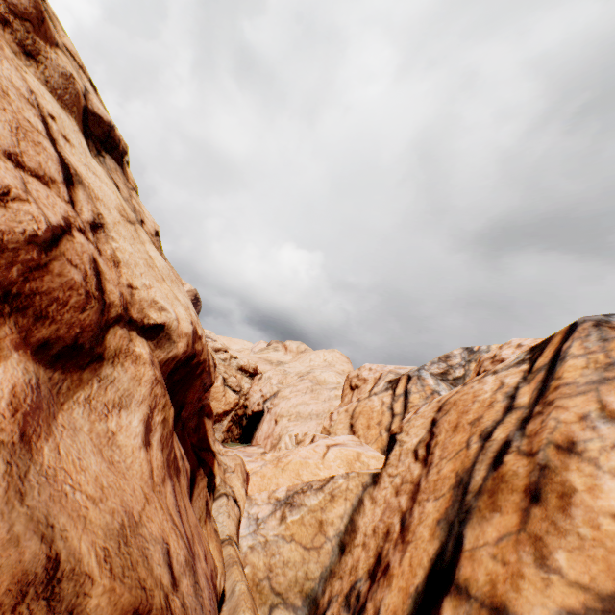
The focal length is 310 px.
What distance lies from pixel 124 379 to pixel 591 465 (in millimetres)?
7904

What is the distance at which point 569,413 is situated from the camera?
6.48 metres

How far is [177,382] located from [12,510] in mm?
6193

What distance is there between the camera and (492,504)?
6.52m

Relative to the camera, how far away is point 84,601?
2373mm

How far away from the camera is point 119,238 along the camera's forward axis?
5945 millimetres

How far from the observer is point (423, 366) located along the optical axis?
2309 centimetres

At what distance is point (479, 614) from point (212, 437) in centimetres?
1500

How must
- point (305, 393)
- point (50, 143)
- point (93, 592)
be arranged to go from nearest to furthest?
point (93, 592) → point (50, 143) → point (305, 393)

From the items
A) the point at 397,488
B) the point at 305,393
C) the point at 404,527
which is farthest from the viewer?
the point at 305,393

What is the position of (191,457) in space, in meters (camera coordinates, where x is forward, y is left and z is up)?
(9.47, 3.57, -4.63)

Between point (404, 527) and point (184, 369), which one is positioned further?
point (404, 527)

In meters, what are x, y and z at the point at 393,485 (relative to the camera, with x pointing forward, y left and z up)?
(11.66, -3.26, -6.76)

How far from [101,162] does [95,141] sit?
1.77 feet

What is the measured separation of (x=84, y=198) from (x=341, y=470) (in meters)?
19.0

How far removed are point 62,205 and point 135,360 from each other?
8.13ft

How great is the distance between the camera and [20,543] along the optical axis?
6.70 feet

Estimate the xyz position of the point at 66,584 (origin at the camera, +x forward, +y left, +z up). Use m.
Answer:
(2.28, 1.78, -2.05)

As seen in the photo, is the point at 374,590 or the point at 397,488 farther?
the point at 397,488

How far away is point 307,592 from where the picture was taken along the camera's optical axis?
11.3 meters

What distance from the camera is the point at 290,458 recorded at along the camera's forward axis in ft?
67.7

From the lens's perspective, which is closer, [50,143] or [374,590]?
[50,143]

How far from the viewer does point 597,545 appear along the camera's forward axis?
4.48 m
